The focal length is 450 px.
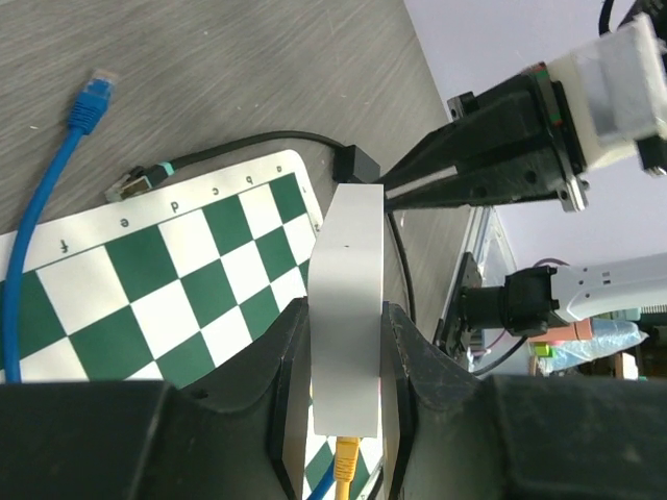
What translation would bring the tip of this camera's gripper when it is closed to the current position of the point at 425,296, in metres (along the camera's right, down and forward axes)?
(0.120, 0.043, 0.445)

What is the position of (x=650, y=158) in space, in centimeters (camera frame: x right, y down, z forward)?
(12.8, -3.7, 17.6)

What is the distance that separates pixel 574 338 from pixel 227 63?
85.8 cm

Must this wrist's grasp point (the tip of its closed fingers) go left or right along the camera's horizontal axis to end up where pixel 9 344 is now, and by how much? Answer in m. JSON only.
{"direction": "left", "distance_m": 0.151}

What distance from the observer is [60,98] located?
248mm

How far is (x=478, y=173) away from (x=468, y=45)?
1.829ft

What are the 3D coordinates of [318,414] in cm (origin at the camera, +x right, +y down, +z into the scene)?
(-0.5, 5.5, 15.0)

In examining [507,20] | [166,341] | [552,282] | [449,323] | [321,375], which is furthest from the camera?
[507,20]

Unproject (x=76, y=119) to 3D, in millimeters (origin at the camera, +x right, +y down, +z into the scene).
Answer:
(-139, -71, 248)

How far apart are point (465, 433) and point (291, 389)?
5.3 cm

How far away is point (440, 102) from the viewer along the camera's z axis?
2.406 feet

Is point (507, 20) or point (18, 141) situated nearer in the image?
point (18, 141)

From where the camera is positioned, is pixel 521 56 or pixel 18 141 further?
pixel 521 56

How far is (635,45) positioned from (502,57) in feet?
2.001

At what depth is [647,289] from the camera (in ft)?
1.629

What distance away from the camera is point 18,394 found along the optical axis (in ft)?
0.113

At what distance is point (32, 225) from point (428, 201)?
0.212 metres

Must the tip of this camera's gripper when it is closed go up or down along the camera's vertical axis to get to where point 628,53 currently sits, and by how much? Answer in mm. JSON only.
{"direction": "up", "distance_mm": 93}

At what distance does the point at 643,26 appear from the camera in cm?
16.5

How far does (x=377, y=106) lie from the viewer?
1.809 feet

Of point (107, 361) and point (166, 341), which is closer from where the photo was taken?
point (107, 361)

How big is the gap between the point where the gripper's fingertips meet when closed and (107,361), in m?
0.165

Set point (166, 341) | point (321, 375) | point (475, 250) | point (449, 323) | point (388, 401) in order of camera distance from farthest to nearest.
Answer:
point (475, 250) > point (449, 323) > point (166, 341) > point (321, 375) > point (388, 401)

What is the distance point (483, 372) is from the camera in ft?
2.168

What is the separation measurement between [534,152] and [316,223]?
0.743 feet

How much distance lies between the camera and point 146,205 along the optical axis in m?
0.280

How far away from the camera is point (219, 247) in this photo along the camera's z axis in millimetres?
322
